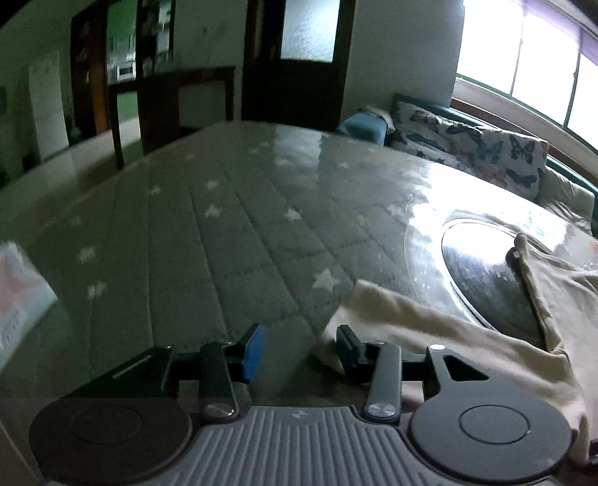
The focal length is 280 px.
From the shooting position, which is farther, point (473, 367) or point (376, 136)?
point (376, 136)

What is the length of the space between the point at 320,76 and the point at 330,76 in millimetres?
87

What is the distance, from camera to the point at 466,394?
0.200 ft

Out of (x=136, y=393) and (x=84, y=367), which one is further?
(x=84, y=367)

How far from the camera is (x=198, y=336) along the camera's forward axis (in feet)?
0.566

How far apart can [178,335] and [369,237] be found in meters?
0.201

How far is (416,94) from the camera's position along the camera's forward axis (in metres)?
1.543

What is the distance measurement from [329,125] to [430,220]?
1.932 meters

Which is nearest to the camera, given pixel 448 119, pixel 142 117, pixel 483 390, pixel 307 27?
pixel 483 390

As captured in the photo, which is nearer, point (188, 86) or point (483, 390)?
point (483, 390)

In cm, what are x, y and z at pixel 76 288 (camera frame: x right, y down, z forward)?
(-19.7, 2.1, 18.5)

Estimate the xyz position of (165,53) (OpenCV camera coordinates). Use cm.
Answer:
(-111.1, -173.9, 158.0)

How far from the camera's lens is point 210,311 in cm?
19.0

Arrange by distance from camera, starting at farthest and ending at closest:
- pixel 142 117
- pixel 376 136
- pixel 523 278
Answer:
pixel 142 117
pixel 376 136
pixel 523 278

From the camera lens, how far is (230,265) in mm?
227

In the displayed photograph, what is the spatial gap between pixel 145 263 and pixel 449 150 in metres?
1.759

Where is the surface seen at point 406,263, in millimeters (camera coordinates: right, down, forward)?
(101, -1, 253)

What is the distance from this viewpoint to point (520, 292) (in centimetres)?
24.2

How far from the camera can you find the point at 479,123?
1404 millimetres

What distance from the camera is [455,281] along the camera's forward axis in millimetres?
244

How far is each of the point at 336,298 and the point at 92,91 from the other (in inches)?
151.05

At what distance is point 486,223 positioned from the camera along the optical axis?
347 millimetres

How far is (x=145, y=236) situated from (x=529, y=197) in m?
2.051
